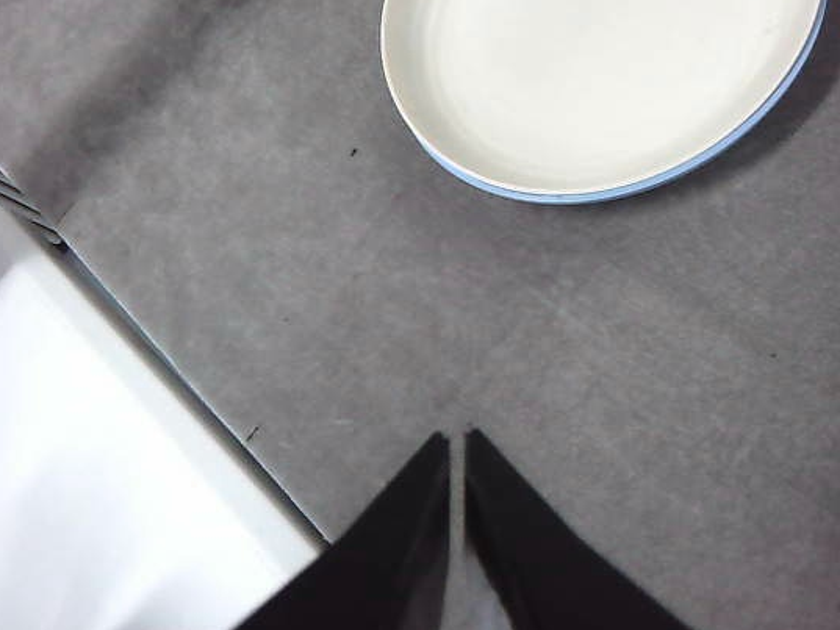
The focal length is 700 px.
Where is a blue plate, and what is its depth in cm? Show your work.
Pixel: (629, 189)
Edges: (380, 58), (807, 58)
Apparent size = 807 - 380 = 427 px
Real size ≈ 19.7 cm
Depth = focal length * real size / apparent size = 700 * 19.7 / 427 = 32.3 cm
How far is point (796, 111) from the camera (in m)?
0.303
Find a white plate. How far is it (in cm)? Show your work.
Pixel: (606, 44)
Edges: (382, 58), (807, 58)
Apparent size = 807 - 382 = 425 px
Real size ≈ 19.6 cm
Depth = focal length * real size / apparent size = 700 * 19.6 / 425 = 32.3 cm
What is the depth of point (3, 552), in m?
0.380
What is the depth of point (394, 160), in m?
0.378
